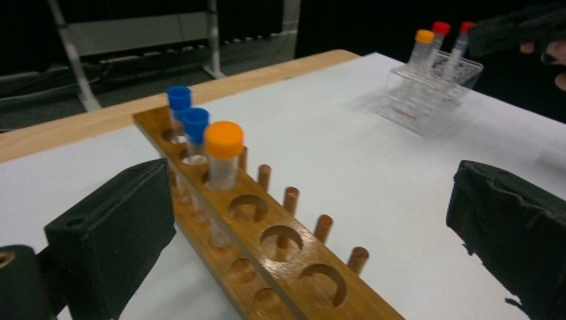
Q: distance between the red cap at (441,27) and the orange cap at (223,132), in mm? ~405 mm
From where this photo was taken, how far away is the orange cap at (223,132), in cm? Looks like 15.5 cm.
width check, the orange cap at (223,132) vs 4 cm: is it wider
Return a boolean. false
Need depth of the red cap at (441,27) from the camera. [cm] Depth: 41.2 cm.
